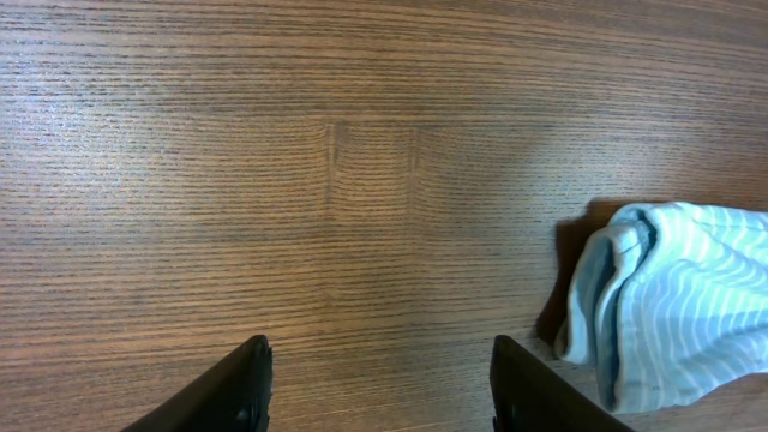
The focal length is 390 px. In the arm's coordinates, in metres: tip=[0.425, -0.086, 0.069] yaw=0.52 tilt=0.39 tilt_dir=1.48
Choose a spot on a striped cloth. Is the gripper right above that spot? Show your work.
Striped cloth: pixel (665, 325)
Spot straight below the gripper: (341, 267)
Error right in the image: about 0.181 m
Error up in the image: about -0.044 m
Image right, in the arm's axes = (cos(yaw), sin(yaw)) = (cos(0.52), sin(0.52)) = (0.868, 0.497)
Image up, in the arm's axes = (-sin(yaw), cos(yaw)) = (-0.497, 0.868)
Move = error right * image right + error up * image up = 0.181 * (0.868, 0.497) + (-0.044) * (-0.497, 0.868) = (0.179, 0.052) m
Target = tip + move = (0.425, -0.086) + (0.179, 0.052) = (0.604, -0.034) m
Distance to move = sqrt(0.179^2 + 0.052^2) = 0.186 m
Lined up (within 0.02 m)? 0.186 >= 0.02, so no
